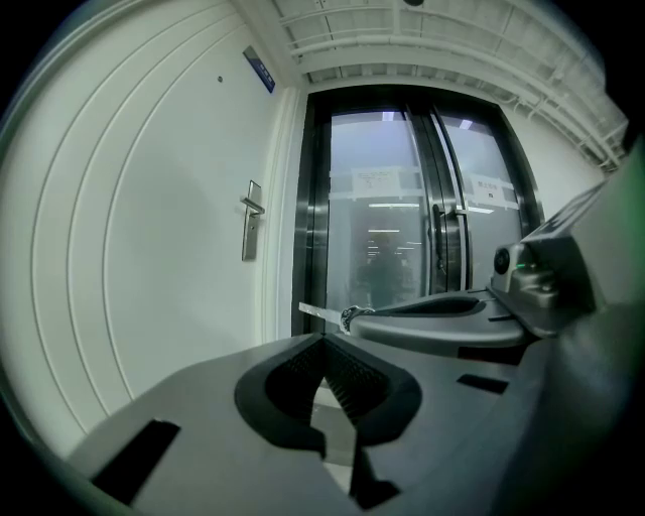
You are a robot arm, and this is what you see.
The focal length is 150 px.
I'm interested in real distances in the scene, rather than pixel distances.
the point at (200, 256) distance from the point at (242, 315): 29 centimeters.
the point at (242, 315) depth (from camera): 54 centimeters.
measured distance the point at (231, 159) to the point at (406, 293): 109 centimeters.
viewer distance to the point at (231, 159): 44 centimeters.
